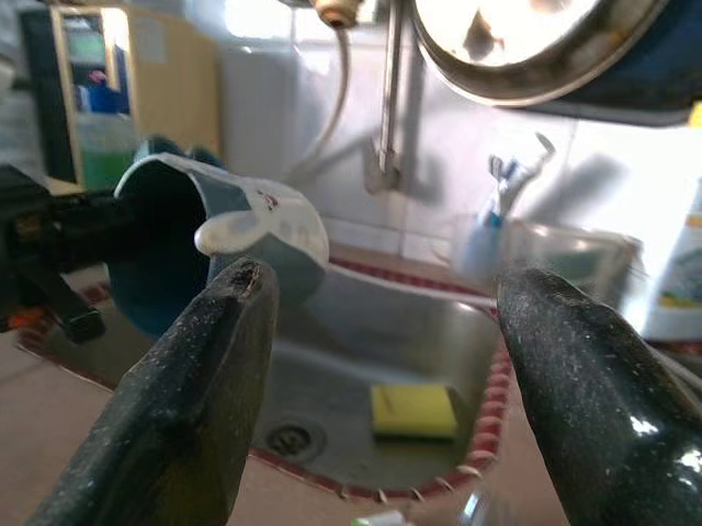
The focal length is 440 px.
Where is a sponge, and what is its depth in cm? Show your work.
Pixel: (418, 411)
Endpoints: (372, 412), (453, 412)
Size in pixels = 453 − 372 = 81 px
Real size ≈ 9.5 cm
Distance from the camera = focal length × real size ÷ size in pixels = 440 × 9.5 ÷ 81 = 51.6 cm
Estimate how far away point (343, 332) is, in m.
0.60
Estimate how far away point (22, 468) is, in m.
0.24
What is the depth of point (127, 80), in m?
0.53
